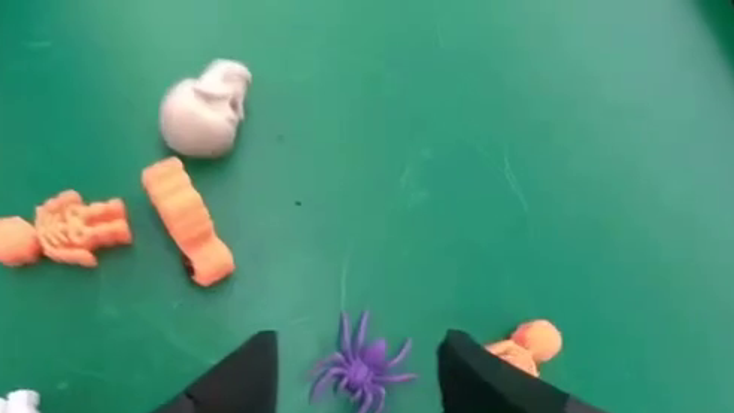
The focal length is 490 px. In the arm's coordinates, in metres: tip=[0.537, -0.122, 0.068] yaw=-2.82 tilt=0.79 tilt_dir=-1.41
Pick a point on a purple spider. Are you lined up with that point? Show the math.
Purple spider: pixel (358, 366)
Spot straight below the gripper: (336, 380)
Gap right in the picture: about 0.007 m
Gap up in the picture: about 0.004 m
Picture right, in the arm's axes = (cos(yaw), sin(yaw)) = (cos(-2.82), sin(-2.82)) = (-0.949, -0.316)
Picture up, in the arm's axes = (-sin(yaw), cos(yaw)) = (0.316, -0.949)
Move = gap right * picture right + gap up * picture up = 0.007 * (-0.949, -0.316) + 0.004 * (0.316, -0.949) = (-0.005, -0.006) m
Target = tip + move = (0.537, -0.122) + (-0.005, -0.006) = (0.532, -0.128) m
Length of the move = sqrt((-0.005)^2 + (-0.006)^2) = 0.008 m
Lined up (within 0.02 m)? 0.008 < 0.02, so yes
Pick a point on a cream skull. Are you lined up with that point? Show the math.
Cream skull: pixel (203, 114)
Spot straight below the gripper: (336, 380)
Gap right in the picture: about -0.043 m
Gap up in the picture: about 0.070 m
Picture right, in the arm's axes = (cos(yaw), sin(yaw)) = (cos(-2.82), sin(-2.82)) = (-0.949, -0.316)
Picture up, in the arm's axes = (-sin(yaw), cos(yaw)) = (0.316, -0.949)
Move = gap right * picture right + gap up * picture up = -0.043 * (-0.949, -0.316) + 0.070 * (0.316, -0.949) = (0.063, -0.053) m
Target = tip + move = (0.537, -0.122) + (0.063, -0.053) = (0.600, -0.175) m
Length of the move = sqrt(0.063^2 + (-0.053)^2) = 0.082 m
Lined up (within 0.02 m)? 0.082 >= 0.02, so no
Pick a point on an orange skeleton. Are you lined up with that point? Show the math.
Orange skeleton: pixel (60, 231)
Spot straight below the gripper: (336, 380)
Gap right in the picture: about -0.079 m
Gap up in the picture: about 0.036 m
Picture right, in the arm's axes = (cos(yaw), sin(yaw)) = (cos(-2.82), sin(-2.82)) = (-0.949, -0.316)
Picture up, in the arm's axes = (-sin(yaw), cos(yaw)) = (0.316, -0.949)
Move = gap right * picture right + gap up * picture up = -0.079 * (-0.949, -0.316) + 0.036 * (0.316, -0.949) = (0.086, -0.009) m
Target = tip + move = (0.537, -0.122) + (0.086, -0.009) = (0.623, -0.131) m
Length of the move = sqrt(0.086^2 + (-0.009)^2) = 0.086 m
Lined up (within 0.02 m)? 0.086 >= 0.02, so no
